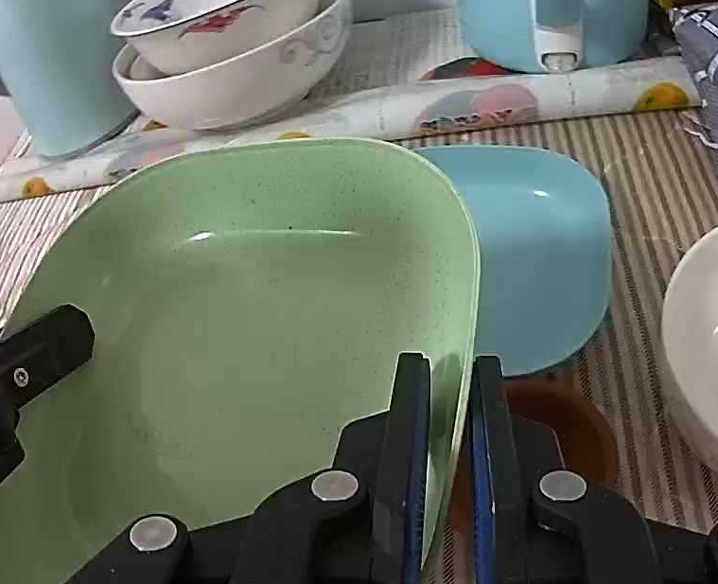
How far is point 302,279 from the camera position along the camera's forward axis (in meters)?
0.172

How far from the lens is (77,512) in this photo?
0.149m

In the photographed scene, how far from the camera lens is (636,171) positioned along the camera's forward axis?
1.030 feet

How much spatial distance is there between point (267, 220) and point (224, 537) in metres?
0.122

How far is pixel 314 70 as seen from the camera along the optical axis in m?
0.382

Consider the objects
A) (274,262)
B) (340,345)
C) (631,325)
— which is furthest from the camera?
(631,325)

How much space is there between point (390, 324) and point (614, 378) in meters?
0.146

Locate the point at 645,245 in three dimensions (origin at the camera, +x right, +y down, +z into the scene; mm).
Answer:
(152, -23, 283)

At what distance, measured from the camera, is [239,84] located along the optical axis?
361 millimetres

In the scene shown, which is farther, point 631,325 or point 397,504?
point 631,325

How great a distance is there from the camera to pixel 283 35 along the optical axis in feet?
1.239

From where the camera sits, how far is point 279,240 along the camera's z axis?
0.182m

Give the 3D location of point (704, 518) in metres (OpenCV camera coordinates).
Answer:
(0.137, 0.098, 0.197)

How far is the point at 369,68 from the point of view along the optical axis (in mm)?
447

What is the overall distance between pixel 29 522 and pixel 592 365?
0.235 m

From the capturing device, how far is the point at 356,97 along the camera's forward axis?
1.303ft

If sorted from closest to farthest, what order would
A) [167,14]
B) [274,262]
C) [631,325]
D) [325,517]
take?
[325,517] < [274,262] < [631,325] < [167,14]

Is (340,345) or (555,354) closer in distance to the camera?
(340,345)

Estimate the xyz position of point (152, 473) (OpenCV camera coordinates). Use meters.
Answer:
(-0.060, 0.052, 0.154)

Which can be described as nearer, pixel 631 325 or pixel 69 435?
pixel 69 435

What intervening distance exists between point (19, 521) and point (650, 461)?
236 millimetres

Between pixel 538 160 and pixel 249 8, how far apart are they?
0.687ft

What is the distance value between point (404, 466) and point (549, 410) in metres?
0.159
